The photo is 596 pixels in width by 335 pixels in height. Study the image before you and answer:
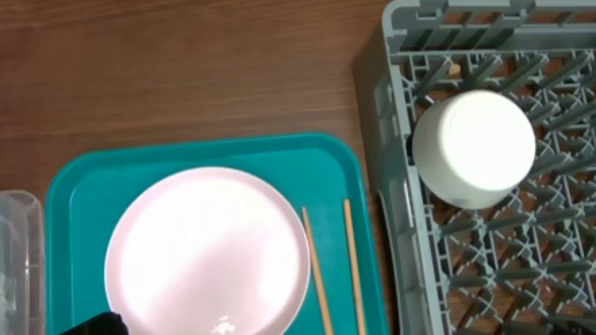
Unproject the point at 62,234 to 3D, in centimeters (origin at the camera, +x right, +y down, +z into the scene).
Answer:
(-22.1, 6.4, 43.3)

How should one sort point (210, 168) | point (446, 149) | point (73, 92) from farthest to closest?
point (73, 92) → point (210, 168) → point (446, 149)

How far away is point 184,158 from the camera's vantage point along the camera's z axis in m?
0.461

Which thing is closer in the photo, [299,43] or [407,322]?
[407,322]

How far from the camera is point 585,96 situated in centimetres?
50.3

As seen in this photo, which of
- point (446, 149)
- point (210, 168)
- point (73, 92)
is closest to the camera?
point (446, 149)

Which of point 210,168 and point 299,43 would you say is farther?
point 299,43

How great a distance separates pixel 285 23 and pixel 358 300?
1.044 feet

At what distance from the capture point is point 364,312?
43.1cm

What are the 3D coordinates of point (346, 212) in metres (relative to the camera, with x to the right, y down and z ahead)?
(0.052, 0.047, 0.456)

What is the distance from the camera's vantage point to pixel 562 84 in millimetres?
497

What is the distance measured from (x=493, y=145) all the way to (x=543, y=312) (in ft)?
0.650

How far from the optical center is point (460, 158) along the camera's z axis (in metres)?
0.382

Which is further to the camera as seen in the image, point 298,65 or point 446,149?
point 298,65

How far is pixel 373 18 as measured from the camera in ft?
1.722

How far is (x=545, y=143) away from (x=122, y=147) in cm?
45.9

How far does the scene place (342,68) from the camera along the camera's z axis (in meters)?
0.504

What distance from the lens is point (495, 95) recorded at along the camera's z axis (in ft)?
1.312

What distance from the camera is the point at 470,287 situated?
433 millimetres

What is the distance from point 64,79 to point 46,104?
0.104ft

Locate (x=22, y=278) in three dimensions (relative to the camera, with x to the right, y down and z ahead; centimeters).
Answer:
(-25.0, 10.2, 41.9)

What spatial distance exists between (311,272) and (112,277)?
0.184 metres

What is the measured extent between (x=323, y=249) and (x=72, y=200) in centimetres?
25.0
